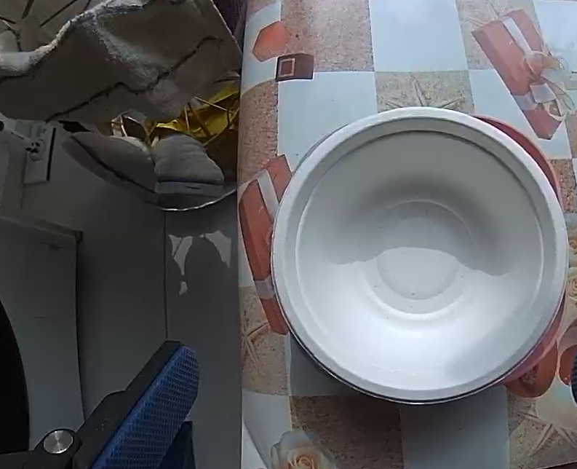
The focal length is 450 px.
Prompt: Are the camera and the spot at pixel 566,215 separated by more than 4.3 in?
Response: yep

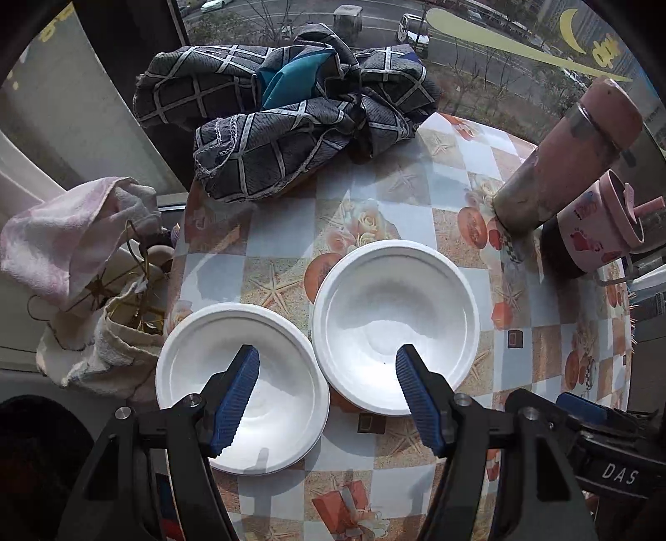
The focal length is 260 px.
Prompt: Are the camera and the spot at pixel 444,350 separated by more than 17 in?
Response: nope

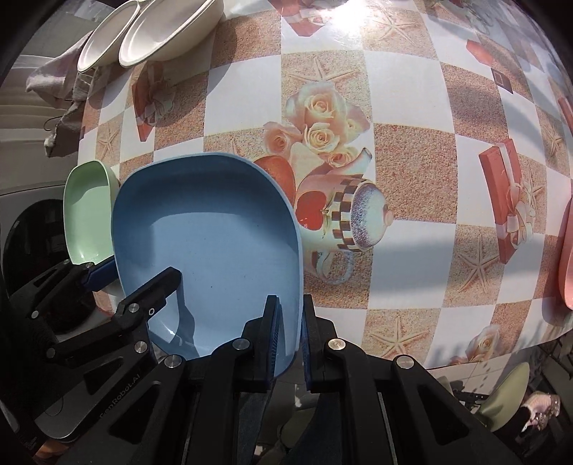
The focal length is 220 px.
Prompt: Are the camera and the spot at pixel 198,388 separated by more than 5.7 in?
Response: nope

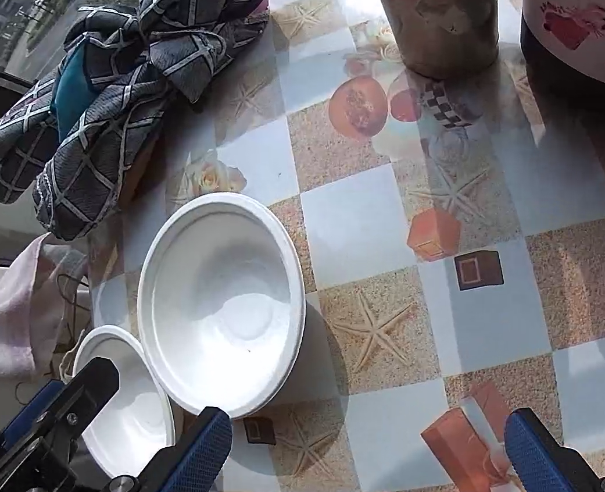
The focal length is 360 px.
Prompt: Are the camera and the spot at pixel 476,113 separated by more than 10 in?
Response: nope

